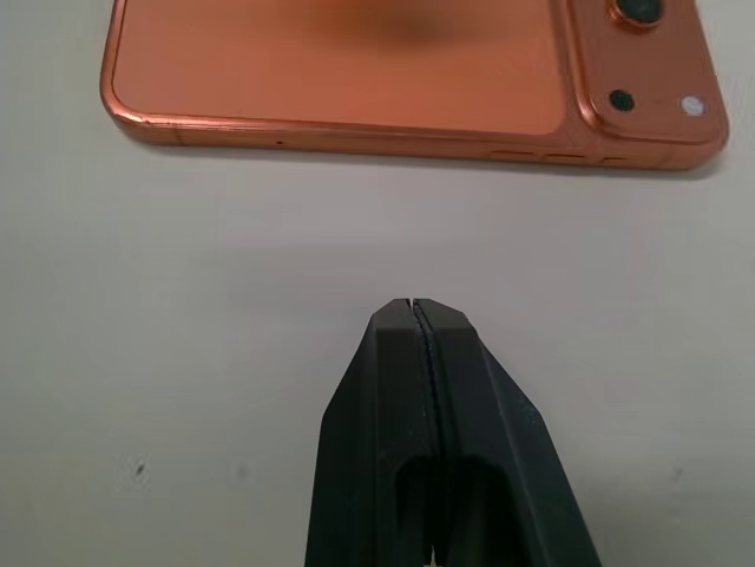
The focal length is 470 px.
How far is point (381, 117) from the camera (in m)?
0.116
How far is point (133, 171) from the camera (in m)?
0.110
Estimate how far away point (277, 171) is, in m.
0.113
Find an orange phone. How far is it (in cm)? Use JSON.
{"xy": [606, 83], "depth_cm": 12.5}
